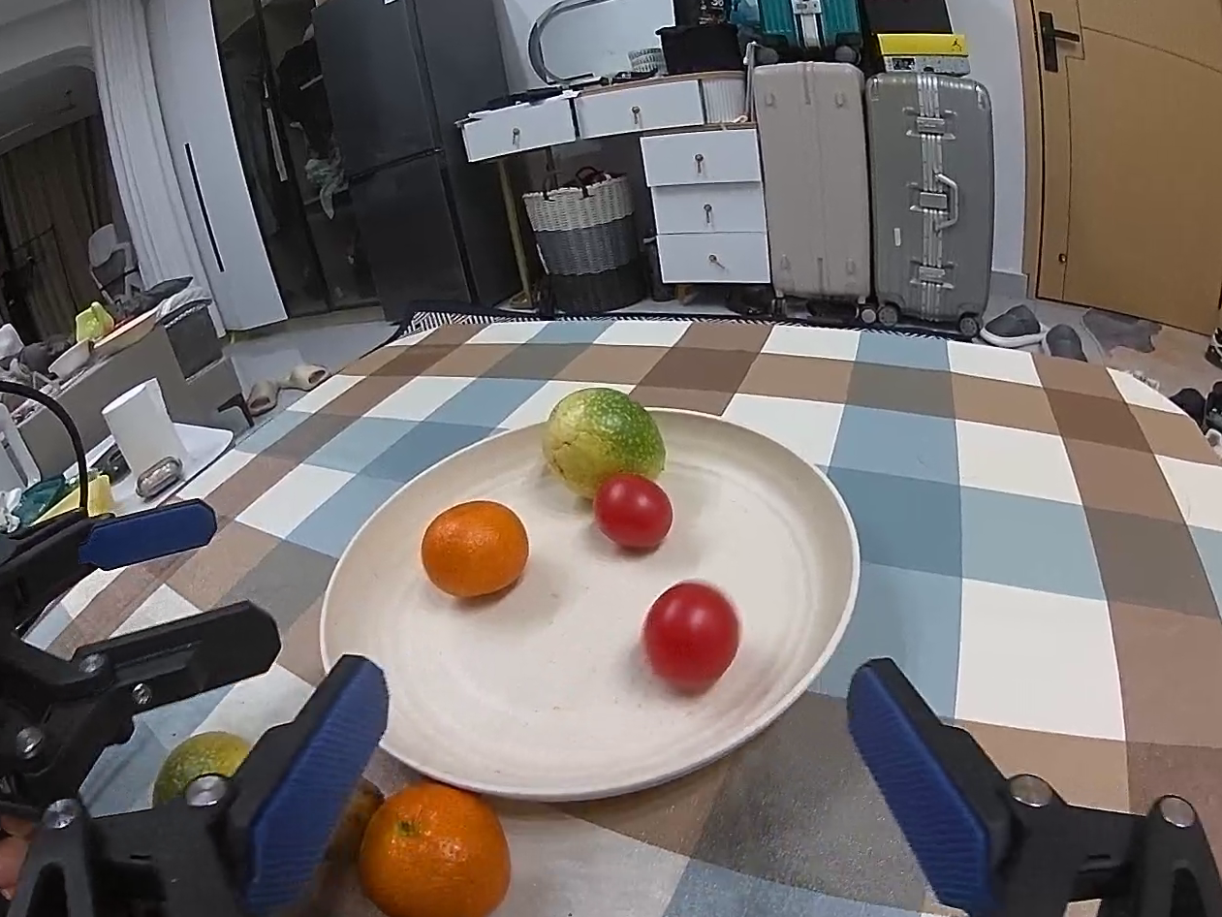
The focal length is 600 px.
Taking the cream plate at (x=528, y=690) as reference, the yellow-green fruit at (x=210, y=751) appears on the left side in the photo.
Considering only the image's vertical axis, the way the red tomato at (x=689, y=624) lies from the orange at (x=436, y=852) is up.
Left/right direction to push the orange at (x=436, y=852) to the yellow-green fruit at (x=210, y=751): left.
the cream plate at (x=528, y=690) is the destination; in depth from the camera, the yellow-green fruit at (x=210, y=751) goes farther
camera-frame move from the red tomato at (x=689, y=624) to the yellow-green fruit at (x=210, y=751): 5.4 in to the left, 1.5 in down and 1.4 in back
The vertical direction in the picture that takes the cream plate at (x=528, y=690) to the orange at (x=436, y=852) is down.
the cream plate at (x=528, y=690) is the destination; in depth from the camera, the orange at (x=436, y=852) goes farther
